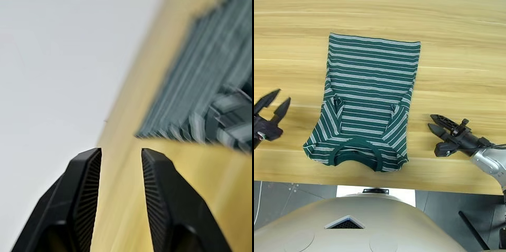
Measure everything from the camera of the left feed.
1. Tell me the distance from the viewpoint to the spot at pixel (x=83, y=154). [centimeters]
8.1 centimeters
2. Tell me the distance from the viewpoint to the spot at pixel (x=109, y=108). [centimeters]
73.7 centimeters
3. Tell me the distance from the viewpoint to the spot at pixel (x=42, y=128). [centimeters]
65.7 centimeters
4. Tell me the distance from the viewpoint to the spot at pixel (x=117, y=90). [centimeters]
73.5 centimeters
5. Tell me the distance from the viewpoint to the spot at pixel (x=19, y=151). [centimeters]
63.7 centimeters
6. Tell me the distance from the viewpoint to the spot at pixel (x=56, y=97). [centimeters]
66.1 centimeters
